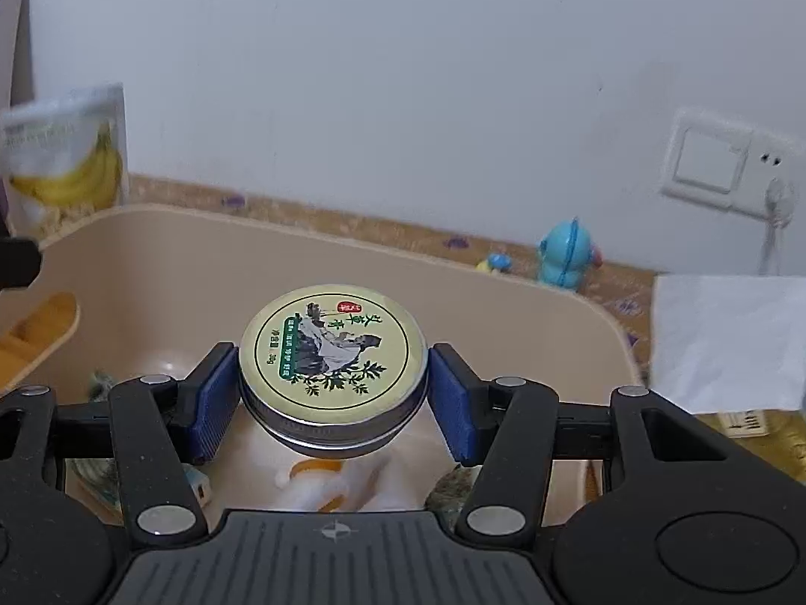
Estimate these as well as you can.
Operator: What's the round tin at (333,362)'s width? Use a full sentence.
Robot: The round tin at (333,362) is approximately 4.4 cm in width.
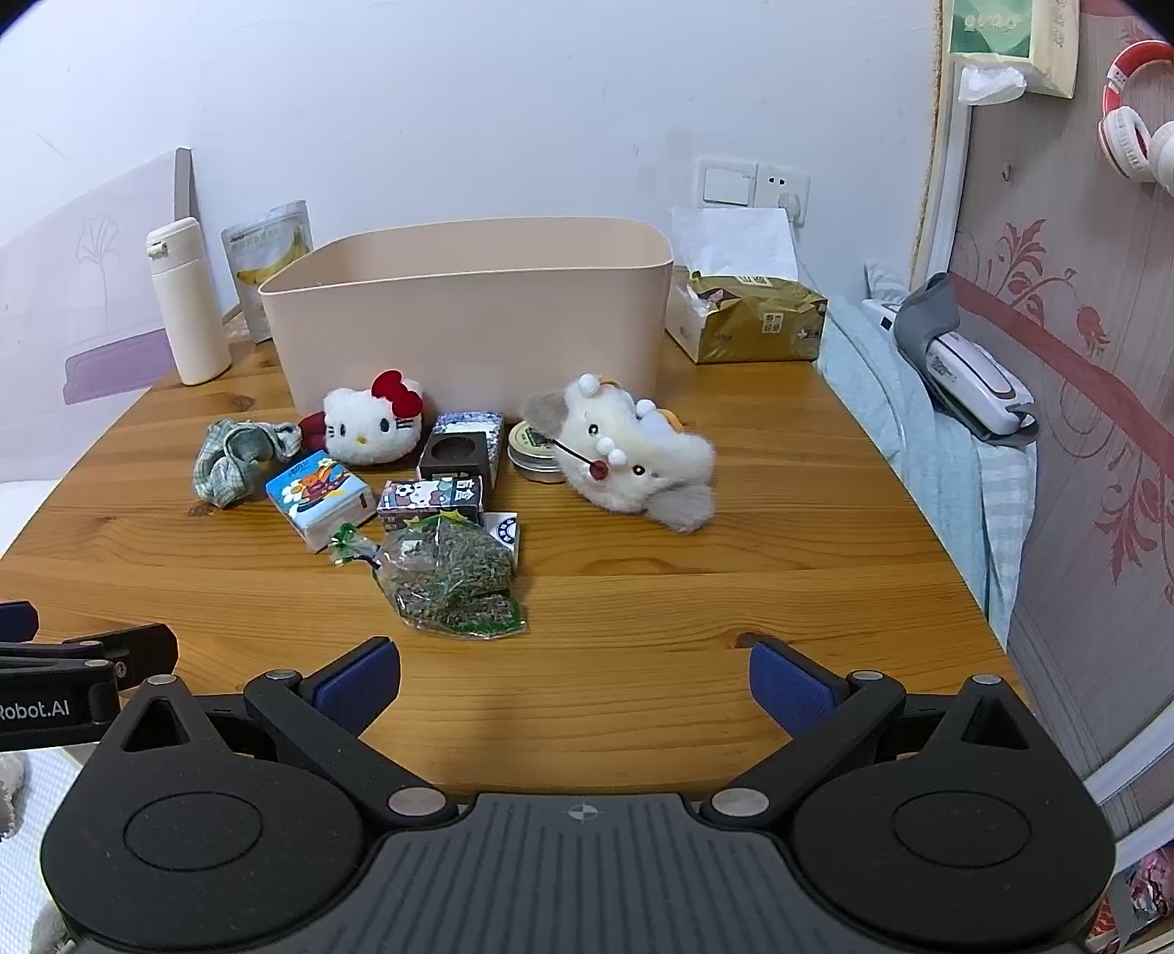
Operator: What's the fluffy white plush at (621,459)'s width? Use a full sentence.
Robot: The fluffy white plush at (621,459) is approximately 6.7 cm in width.
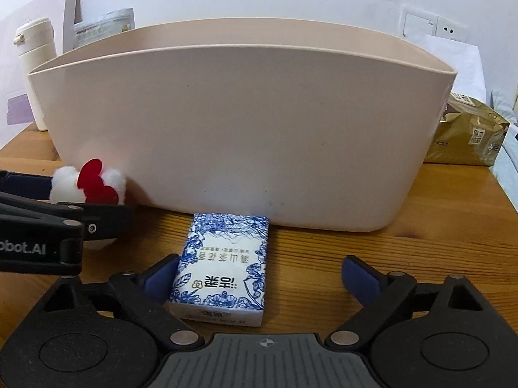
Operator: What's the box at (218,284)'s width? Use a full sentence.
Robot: The box at (218,284) is approximately 4.0 cm in width.
